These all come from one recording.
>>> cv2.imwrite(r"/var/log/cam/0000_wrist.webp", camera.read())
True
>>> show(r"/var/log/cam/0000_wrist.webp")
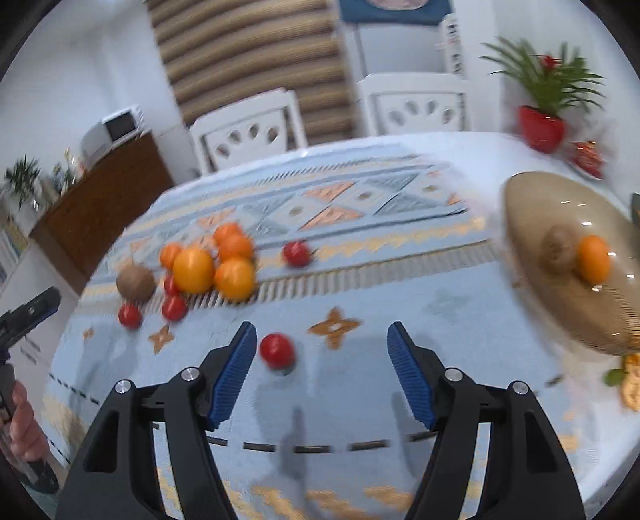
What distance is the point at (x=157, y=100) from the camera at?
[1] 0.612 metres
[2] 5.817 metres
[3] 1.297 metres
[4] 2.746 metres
[3]
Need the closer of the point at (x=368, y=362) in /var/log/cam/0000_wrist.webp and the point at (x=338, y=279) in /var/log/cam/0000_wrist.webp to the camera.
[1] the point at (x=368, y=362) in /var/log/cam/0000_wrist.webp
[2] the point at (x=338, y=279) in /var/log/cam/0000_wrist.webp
[1]
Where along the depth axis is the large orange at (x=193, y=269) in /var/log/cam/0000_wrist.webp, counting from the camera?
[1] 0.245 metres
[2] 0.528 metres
[1]
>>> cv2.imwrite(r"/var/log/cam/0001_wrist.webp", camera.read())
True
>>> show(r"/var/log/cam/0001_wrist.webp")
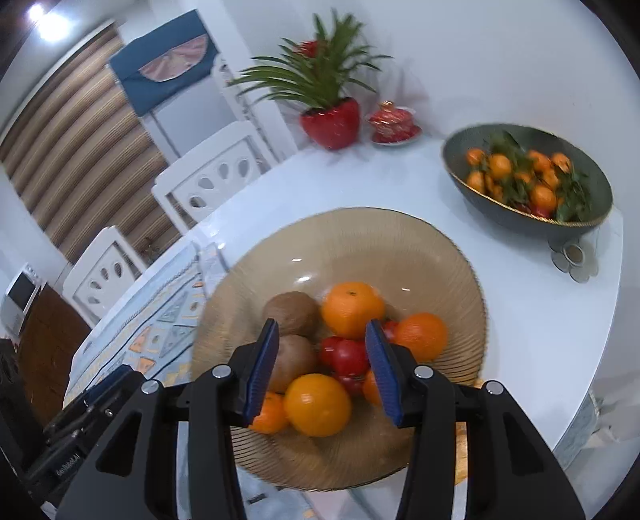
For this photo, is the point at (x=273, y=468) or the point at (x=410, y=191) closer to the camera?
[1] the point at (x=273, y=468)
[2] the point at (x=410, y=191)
[1]
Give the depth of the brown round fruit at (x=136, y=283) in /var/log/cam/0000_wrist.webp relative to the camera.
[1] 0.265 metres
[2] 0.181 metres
[1]
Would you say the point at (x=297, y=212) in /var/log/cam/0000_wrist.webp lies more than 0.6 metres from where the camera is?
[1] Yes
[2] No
[2]
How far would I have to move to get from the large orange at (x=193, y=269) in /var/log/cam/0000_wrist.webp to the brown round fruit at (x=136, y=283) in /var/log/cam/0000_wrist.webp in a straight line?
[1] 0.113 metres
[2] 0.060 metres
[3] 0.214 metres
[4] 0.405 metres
[1]
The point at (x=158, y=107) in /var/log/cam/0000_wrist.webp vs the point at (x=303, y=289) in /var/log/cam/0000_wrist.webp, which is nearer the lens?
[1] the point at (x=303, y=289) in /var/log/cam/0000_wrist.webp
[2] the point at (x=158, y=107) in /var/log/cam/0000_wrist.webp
[1]
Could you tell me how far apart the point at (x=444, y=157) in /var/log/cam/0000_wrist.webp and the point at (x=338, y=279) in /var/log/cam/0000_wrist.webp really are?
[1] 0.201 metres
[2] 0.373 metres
[2]
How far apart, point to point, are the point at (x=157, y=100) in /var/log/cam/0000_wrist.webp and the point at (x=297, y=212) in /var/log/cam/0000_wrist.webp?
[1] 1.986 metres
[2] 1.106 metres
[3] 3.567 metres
[1]
